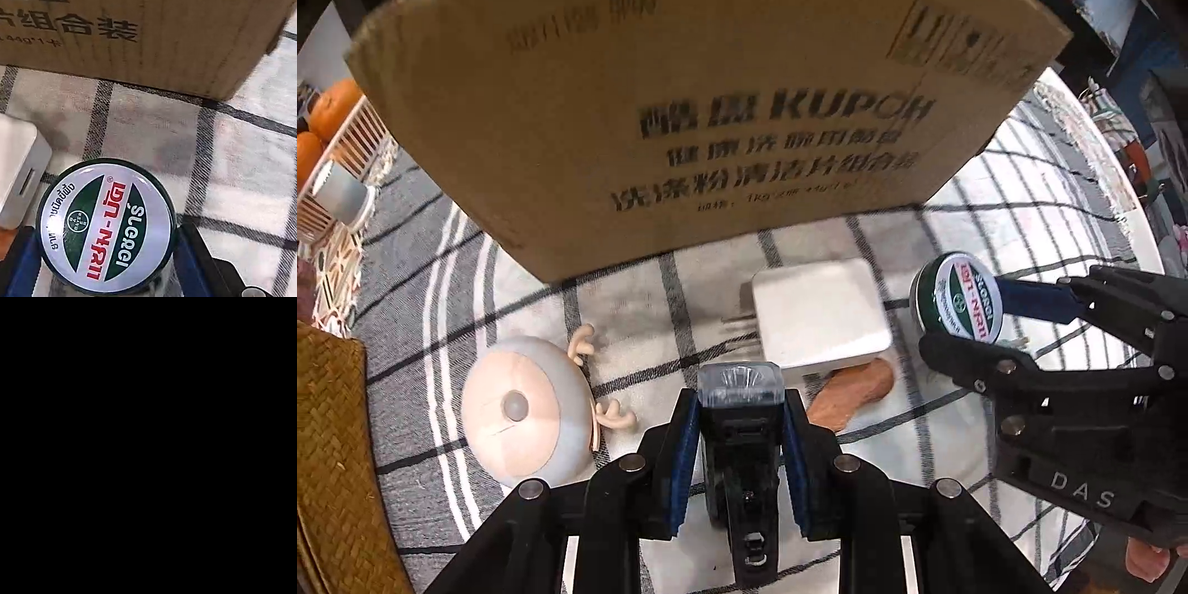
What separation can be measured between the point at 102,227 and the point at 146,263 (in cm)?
1.9

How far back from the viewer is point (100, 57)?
0.435 feet

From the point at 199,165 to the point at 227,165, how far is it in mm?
14

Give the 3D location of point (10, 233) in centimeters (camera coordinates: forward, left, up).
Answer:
(13.4, 6.0, -3.7)

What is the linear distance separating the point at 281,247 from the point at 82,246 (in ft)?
0.324

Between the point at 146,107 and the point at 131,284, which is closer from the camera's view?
the point at 131,284

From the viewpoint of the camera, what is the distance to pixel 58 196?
108 mm

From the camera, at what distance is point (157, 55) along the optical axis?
0.405 ft

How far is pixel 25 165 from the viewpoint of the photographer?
126mm

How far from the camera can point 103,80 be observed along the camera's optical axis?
0.163 m

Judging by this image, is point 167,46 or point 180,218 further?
point 180,218

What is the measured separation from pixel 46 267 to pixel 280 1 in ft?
0.459

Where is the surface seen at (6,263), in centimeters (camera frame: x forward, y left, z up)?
(8.7, 4.1, -3.4)

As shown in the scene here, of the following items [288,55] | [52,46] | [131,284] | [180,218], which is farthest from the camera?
[288,55]

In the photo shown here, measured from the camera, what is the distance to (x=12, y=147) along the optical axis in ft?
0.414

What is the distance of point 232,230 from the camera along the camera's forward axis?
150 mm

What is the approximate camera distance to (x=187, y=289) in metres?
0.099

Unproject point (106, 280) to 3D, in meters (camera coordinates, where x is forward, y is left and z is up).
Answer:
(0.103, 0.013, -0.043)

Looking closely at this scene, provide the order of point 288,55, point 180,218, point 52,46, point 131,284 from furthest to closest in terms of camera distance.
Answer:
point 288,55
point 180,218
point 52,46
point 131,284

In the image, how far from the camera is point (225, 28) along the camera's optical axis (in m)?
0.095

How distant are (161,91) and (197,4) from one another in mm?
76
